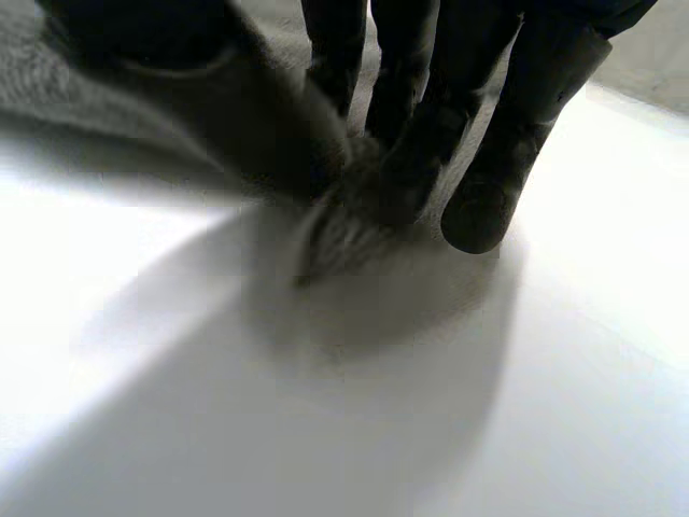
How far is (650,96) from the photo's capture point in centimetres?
53.0

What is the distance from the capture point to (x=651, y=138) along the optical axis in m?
0.433

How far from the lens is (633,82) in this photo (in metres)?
0.533

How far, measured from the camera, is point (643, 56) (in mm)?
517

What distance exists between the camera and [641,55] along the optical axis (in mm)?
517

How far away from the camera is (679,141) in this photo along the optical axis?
0.444 m

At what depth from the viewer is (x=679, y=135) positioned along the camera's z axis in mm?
460
